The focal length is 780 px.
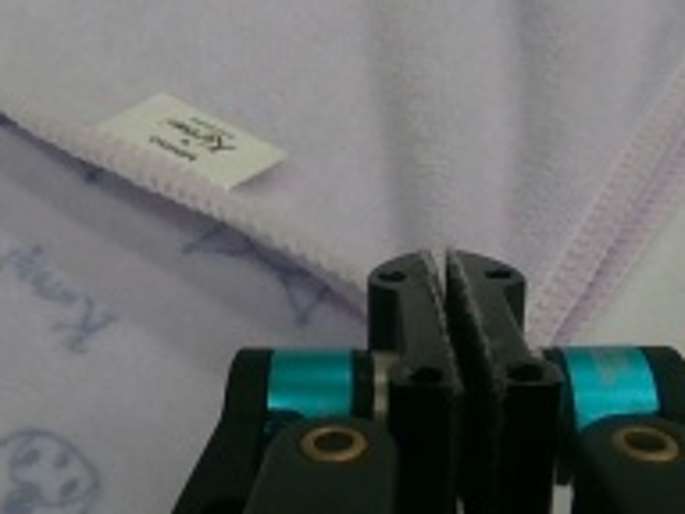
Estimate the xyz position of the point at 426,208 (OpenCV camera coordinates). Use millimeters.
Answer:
(16, -9, 147)

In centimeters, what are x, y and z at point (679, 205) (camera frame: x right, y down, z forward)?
(6.4, -1.0, 14.6)

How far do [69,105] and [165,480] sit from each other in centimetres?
8.5

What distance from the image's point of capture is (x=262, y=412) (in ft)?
0.265

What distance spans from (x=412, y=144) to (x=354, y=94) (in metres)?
0.018

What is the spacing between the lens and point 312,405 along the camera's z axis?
81 mm

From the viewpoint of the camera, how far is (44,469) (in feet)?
0.391

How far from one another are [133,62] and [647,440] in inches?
5.50

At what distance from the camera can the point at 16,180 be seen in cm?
15.4

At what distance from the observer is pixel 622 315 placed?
126 millimetres

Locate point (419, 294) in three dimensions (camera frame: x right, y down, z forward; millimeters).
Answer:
(9, 5, 95)

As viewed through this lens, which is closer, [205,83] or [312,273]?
[312,273]

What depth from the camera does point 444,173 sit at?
15.2cm

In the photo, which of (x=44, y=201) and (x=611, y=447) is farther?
(x=44, y=201)

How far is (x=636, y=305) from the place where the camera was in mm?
130

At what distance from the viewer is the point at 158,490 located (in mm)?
117

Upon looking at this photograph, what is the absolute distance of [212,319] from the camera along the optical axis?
13.4cm

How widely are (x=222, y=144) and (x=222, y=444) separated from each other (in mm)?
90

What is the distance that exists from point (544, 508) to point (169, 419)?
6.6 centimetres

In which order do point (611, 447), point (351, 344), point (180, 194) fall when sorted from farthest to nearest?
point (180, 194) → point (351, 344) → point (611, 447)

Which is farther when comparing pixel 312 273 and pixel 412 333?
pixel 312 273

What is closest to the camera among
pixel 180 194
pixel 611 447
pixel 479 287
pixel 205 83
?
pixel 611 447

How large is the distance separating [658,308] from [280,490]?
0.303 feet
